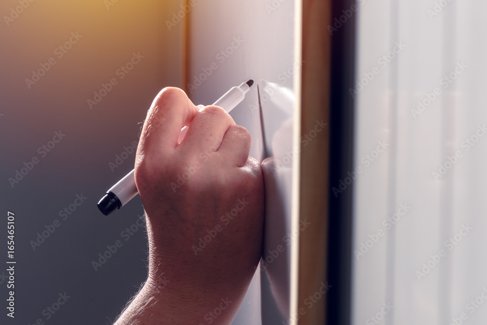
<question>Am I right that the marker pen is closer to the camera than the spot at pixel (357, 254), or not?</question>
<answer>no</answer>
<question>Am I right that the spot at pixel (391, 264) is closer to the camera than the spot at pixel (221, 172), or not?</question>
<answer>yes</answer>
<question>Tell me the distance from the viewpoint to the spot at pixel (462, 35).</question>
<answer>approx. 15.8cm</answer>
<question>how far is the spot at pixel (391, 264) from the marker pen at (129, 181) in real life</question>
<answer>approx. 17.9cm</answer>
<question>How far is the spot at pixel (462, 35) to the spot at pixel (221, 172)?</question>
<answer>approx. 14.2cm</answer>
